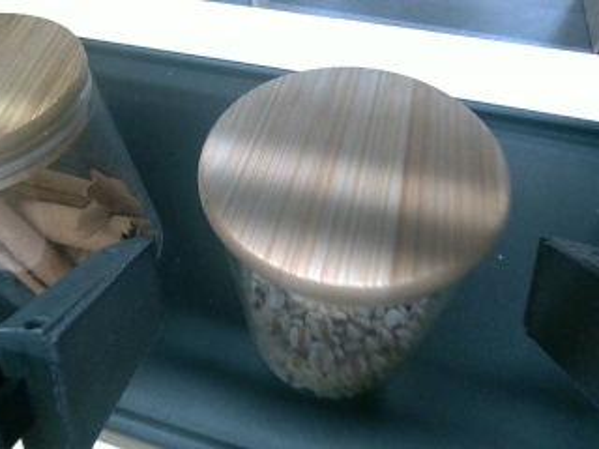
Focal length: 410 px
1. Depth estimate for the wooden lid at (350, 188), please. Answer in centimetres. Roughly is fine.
8 centimetres.
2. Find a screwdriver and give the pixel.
The camera can't see the screwdriver from here.
